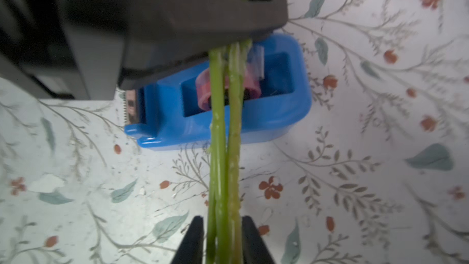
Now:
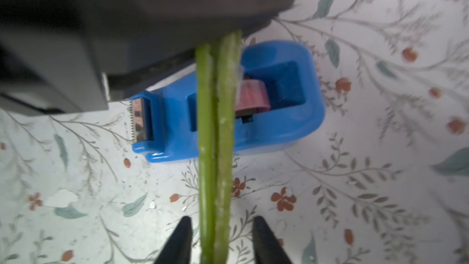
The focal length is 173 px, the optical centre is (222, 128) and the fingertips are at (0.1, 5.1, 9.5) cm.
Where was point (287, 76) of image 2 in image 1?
[278, 66]
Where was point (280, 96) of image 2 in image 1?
[271, 86]
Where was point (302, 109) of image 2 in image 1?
[291, 98]
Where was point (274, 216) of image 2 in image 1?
[261, 203]
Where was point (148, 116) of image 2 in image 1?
[141, 101]
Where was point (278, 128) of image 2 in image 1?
[268, 115]
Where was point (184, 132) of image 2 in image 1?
[177, 117]
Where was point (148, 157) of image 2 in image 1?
[140, 141]
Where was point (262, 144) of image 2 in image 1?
[252, 129]
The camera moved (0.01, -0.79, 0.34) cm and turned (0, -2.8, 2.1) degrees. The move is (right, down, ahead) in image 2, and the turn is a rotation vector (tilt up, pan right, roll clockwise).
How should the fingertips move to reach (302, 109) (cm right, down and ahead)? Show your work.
Same point in image 1: (291, 98)
Lens distortion: small
Corrected for the turn = (291, 98) rotated by (0, 2.8, -2.1) degrees = (300, 95)
Shift in y = 95 - 109 = -14 px
Pixels from centre = 95 - 128 = -33 px
Depth = (focal length × move down - pixels from centre × move ahead) / shift = (173 × (-0.79) - (-33) × 0.34) / (-14) = (-136.67 - (-11.22)) / (-14) = -125.45 / (-14) = 9.0 cm
Right of the camera = (x - centre x) × depth / focal length = (302 - 222) × 9.0 / 173 = 4.2 cm
Down from the camera = (y - centre y) × depth / focal length = (109 - 128) × 9.0 / 173 = -1.0 cm
From the fingertips = (right, down, depth) - fingertips = (4.2, -1.0, 9.0) - (0.1, 5.1, 9.5) = (4.1, -6.1, -0.5) cm
Would closing now pinch that exact spot? no
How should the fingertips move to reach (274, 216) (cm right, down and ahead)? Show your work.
Same point in image 1: (261, 203)
Lens distortion: small, but non-square pixels can throw off triangulation
Estimated depth ≈ 12.8 cm
Right of the camera ≈ 3.9 cm
Down from the camera ≈ 6.1 cm
From the fingertips = (right, down, depth) - fingertips = (3.9, 6.1, 12.8) - (0.1, 5.1, 9.5) = (3.8, 1.0, 3.3) cm
Would closing now pinch that exact spot? no
